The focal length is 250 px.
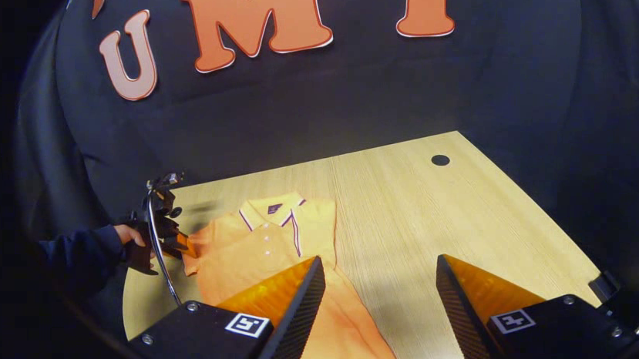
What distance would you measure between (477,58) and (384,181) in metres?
0.464

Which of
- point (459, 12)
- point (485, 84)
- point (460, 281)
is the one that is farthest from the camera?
point (485, 84)

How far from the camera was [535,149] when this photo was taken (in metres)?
0.559

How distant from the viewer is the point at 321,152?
2.395ft

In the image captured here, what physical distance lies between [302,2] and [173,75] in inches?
15.12

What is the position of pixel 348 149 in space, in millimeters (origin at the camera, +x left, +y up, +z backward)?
(-86, 102, -726)

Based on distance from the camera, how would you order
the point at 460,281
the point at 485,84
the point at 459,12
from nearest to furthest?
the point at 460,281
the point at 459,12
the point at 485,84

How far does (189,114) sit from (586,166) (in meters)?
1.192

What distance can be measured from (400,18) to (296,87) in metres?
0.312

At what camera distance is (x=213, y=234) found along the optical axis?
566 millimetres

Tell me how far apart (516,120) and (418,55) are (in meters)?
0.408

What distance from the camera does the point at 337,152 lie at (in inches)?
28.91

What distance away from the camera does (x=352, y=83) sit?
1.853 feet

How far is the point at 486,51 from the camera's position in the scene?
0.465 meters

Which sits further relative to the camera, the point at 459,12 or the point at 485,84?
the point at 485,84

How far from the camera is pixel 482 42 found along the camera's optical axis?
447mm

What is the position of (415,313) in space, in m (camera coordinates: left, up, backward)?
(-0.137, -0.252, -0.323)

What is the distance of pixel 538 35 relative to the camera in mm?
358

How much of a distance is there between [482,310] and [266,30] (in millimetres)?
605

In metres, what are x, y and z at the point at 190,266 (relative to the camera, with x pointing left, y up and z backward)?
(0.311, -0.231, -0.493)

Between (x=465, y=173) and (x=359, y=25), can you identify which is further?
(x=465, y=173)

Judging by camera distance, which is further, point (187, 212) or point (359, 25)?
point (187, 212)

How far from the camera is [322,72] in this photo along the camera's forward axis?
0.541m
